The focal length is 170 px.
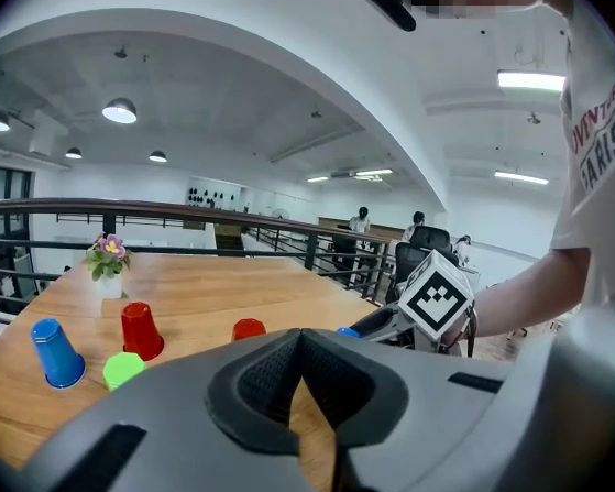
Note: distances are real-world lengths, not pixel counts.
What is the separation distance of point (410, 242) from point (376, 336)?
1308 millimetres

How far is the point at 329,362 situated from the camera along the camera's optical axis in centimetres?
7.1

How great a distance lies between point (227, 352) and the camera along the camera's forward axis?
6.6 cm

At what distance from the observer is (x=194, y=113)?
2.744 metres

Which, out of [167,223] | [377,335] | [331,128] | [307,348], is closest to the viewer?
[307,348]

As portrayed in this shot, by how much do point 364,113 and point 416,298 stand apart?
171.8 cm

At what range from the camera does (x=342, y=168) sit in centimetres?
499.1

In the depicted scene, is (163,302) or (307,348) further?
(163,302)

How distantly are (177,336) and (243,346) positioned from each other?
288 mm

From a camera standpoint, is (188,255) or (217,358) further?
(188,255)

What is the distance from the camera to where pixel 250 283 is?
553 millimetres

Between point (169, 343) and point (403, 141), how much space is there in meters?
2.494

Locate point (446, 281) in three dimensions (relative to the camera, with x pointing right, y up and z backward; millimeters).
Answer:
(152, -38, -151)

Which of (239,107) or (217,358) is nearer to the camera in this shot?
(217,358)

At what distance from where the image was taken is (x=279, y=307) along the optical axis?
0.440 m

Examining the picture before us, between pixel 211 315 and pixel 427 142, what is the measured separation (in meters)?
3.693

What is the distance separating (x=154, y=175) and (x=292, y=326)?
606.4 cm

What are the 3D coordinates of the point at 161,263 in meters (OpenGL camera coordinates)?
(-0.553, -0.065, -0.503)

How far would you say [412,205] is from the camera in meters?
4.404

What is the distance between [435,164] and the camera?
2741 mm

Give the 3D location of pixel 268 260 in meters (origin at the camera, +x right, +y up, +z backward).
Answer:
(-0.212, -0.079, -0.899)

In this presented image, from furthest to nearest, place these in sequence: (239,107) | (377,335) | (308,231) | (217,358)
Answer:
(239,107) → (308,231) → (377,335) → (217,358)

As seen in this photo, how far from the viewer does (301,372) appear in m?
0.094
